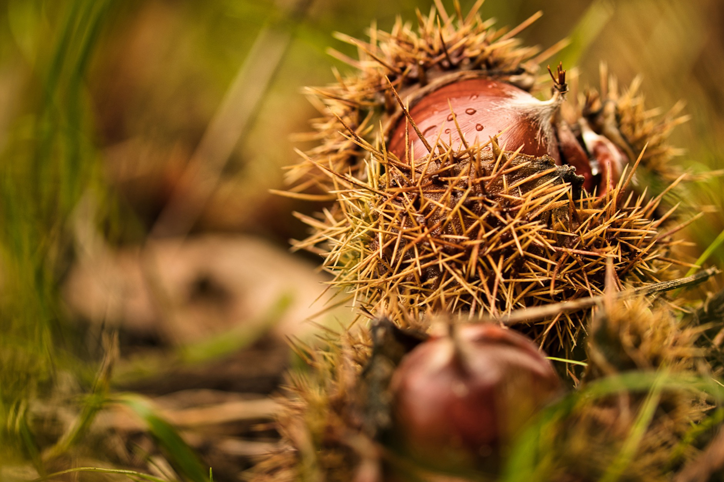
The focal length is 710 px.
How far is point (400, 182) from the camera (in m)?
0.128
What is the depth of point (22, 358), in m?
0.174
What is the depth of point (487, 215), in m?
0.121
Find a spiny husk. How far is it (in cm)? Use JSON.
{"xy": [485, 235], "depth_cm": 11.9}
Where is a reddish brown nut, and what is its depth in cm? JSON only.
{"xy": [468, 395], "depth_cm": 9.6}
